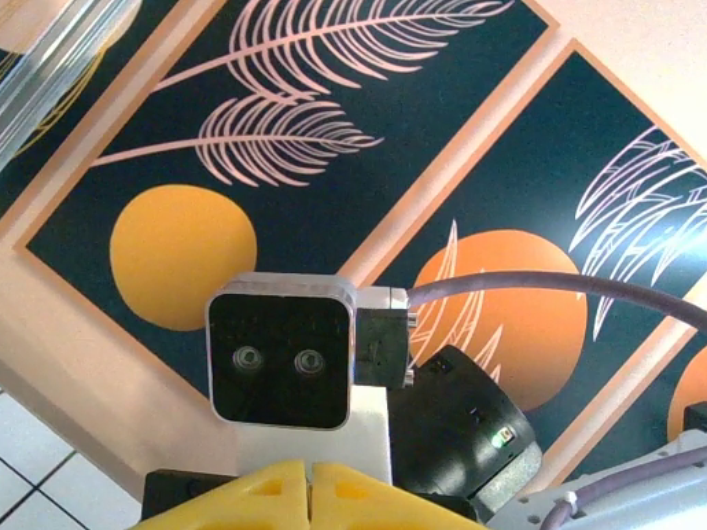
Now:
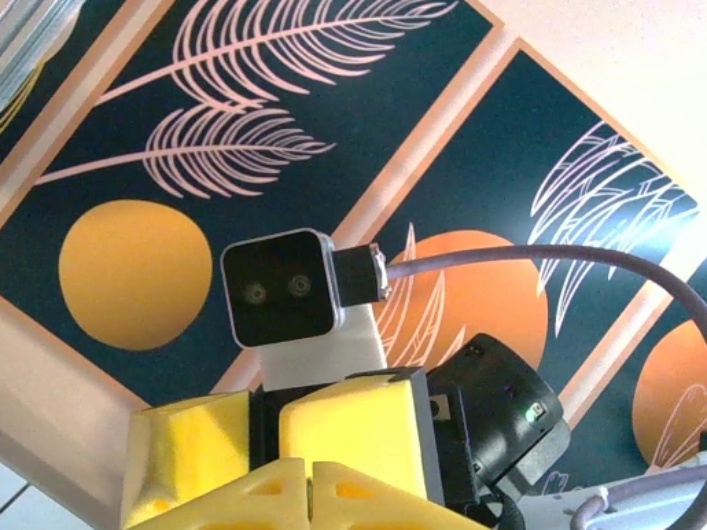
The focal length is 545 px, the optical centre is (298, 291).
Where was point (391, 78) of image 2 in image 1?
[442, 76]
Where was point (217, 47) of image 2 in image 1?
[273, 39]
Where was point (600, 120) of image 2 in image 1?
[652, 125]
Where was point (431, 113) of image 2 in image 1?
[481, 112]
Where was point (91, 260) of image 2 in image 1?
[141, 241]
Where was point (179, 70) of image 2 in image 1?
[234, 60]
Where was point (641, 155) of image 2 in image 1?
[693, 162]
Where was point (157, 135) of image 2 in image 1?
[210, 123]
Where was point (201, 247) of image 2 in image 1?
[247, 234]
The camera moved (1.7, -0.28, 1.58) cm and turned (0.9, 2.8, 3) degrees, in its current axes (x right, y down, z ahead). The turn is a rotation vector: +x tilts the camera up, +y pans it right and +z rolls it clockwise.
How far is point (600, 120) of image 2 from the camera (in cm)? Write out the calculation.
Same point in image 1: (652, 125)
Lens distortion: small
Corrected for the turn = (652, 125) rotated by (-0.9, -2.8, -3) degrees = (605, 122)
Shift in x = 605 - 600 = 5 px, too small to triangulate
Estimated depth: about 65.9 cm
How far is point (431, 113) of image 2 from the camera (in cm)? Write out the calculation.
Same point in image 1: (481, 112)
Lens distortion: small
Corrected for the turn = (481, 112) rotated by (-0.9, -2.8, -3) degrees = (442, 116)
Shift in x = 442 - 431 = 11 px
Pixels from centre = 442 - 298 = 144 px
Depth = (focal length * move right - pixels from centre * move ahead) / shift = (545 * 1.7 - 144 * 1.58) / 11 = (926.5 - 227.52) / 11 = 698.98 / 11 = 63.5 cm
